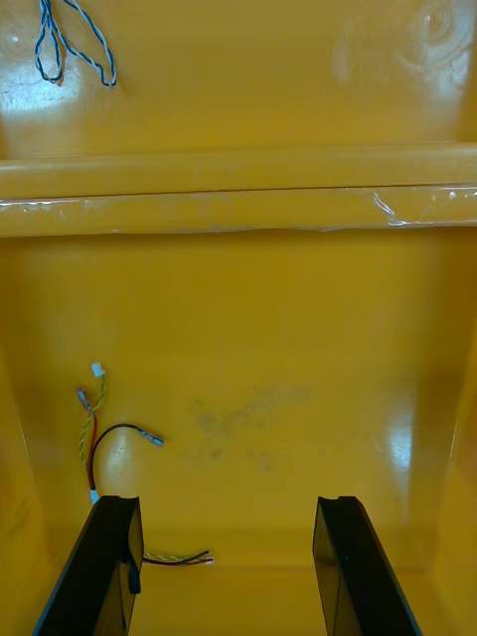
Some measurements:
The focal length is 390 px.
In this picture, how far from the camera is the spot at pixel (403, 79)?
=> 19.6 centimeters or so.
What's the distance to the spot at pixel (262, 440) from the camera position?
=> It's about 27.0 centimeters away.
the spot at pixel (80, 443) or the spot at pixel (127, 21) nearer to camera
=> Going with the spot at pixel (127, 21).
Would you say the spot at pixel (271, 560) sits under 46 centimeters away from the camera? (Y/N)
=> Y
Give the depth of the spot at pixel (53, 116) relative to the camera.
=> That's 20.7 centimeters.
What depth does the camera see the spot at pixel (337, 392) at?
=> Around 25.5 centimeters.
